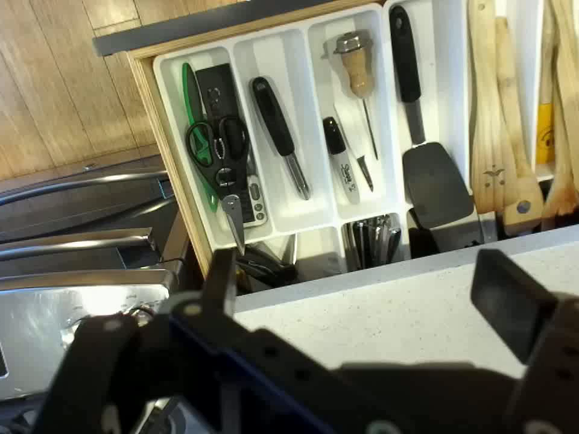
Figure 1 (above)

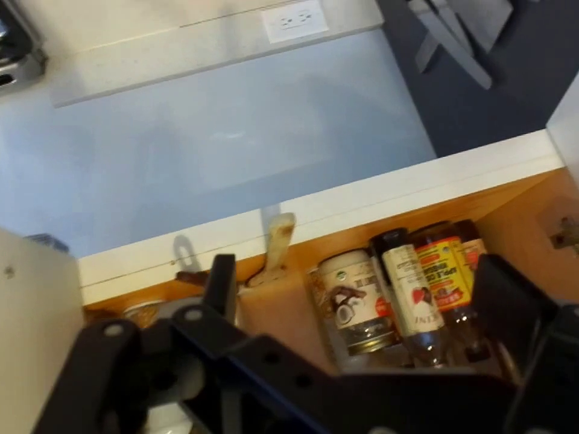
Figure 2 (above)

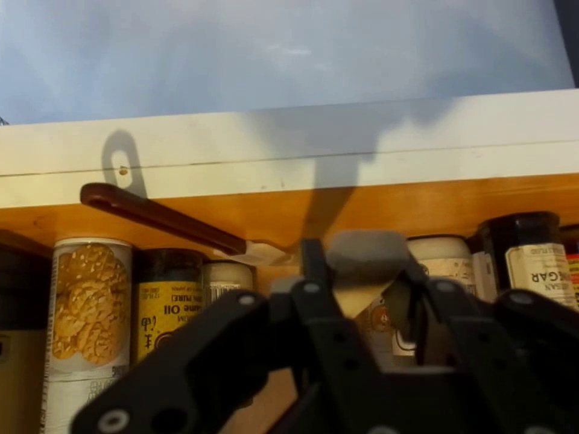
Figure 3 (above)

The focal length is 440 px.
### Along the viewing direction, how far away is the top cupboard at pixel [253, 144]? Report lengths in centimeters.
That's 25 centimetres.

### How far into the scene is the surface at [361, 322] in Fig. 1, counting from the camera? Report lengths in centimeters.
Looks like 63 centimetres.

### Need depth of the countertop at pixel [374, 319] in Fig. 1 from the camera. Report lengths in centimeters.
It's about 63 centimetres away.

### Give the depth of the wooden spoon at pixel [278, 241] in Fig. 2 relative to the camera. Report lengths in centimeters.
It's roughly 42 centimetres from the lens.

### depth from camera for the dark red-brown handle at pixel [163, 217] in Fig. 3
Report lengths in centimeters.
Roughly 24 centimetres.

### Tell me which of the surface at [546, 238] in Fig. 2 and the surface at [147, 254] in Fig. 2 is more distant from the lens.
Farther: the surface at [546, 238] in Fig. 2

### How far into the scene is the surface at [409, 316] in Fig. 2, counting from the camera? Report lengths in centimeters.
Close to 57 centimetres.

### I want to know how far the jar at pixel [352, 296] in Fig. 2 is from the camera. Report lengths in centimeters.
Roughly 61 centimetres from the viewpoint.

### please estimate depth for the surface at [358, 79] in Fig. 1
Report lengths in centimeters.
Approximately 60 centimetres.

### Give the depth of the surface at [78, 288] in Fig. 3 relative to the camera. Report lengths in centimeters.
Close to 30 centimetres.

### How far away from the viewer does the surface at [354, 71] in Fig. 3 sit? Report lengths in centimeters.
Its depth is about 61 centimetres.

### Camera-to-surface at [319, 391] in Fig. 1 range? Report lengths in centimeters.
Somewhere near 8 centimetres.

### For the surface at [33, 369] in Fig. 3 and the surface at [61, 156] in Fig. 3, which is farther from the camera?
The surface at [33, 369] in Fig. 3 is further away.

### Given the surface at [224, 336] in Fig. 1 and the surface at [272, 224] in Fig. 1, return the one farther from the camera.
That would be the surface at [272, 224] in Fig. 1.

